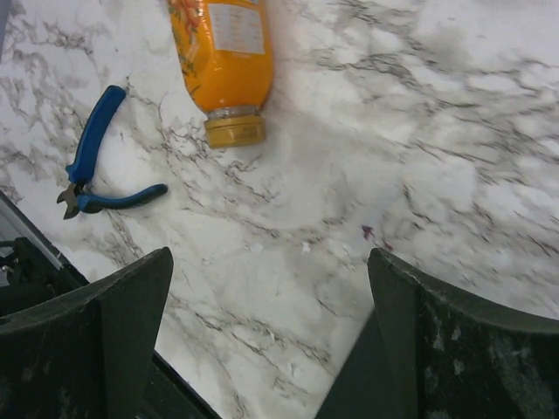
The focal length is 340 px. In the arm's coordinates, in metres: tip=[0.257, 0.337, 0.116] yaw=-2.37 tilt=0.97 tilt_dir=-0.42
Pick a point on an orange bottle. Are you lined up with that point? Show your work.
Orange bottle: pixel (222, 35)
Going straight down, the gripper lands at: (342, 239)
Offset right in the image ≈ -0.050 m
Offset up in the image ≈ 0.125 m
Image right, in the arm's axes = (cos(yaw), sin(yaw)) = (cos(-2.37), sin(-2.37)) = (-0.717, -0.697)
Image up, in the arm's axes = (-sin(yaw), cos(yaw)) = (0.697, -0.717)
Move = offset right × image right + offset up × image up = -0.050 × (-0.717, -0.697) + 0.125 × (0.697, -0.717) = (0.123, -0.055) m
Goal = tip + move = (0.257, 0.337) + (0.123, -0.055) = (0.380, 0.282) m
Length of the move = √(0.123² + (-0.055)²) = 0.135 m
Lined up (within 0.02 m)? 0.135 ≥ 0.02, so no
